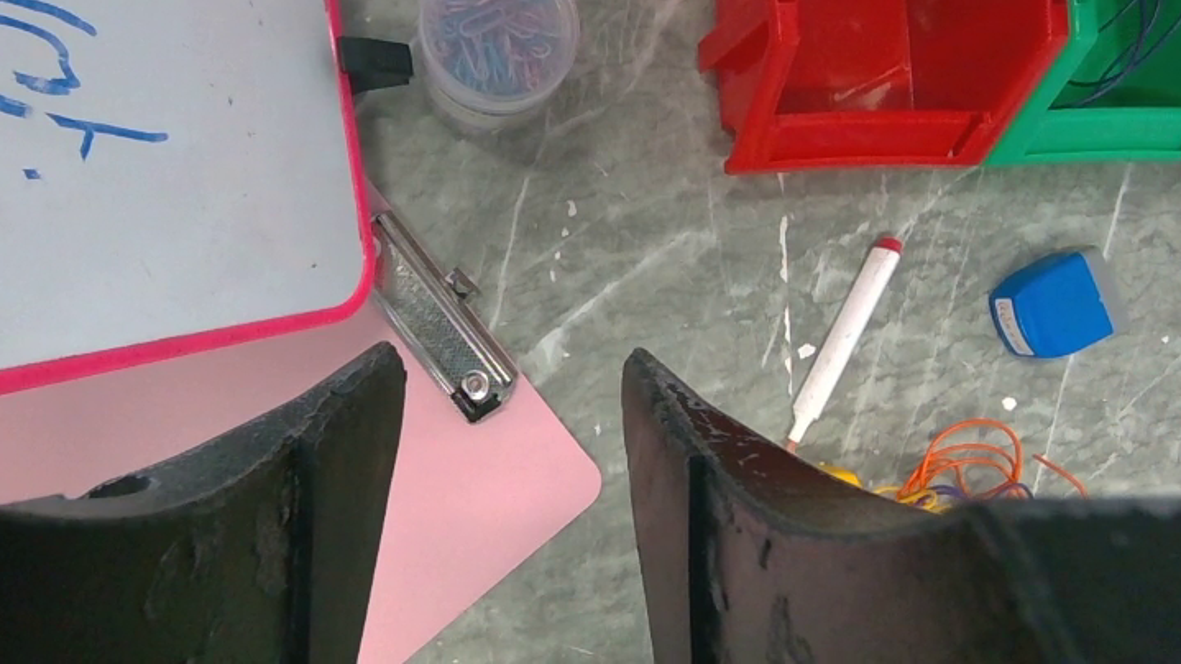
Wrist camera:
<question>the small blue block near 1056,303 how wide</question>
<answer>2.3 inches</answer>
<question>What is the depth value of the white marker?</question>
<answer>13.0 inches</answer>
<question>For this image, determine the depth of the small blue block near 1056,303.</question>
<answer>13.0 inches</answer>
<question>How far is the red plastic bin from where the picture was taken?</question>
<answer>13.5 inches</answer>
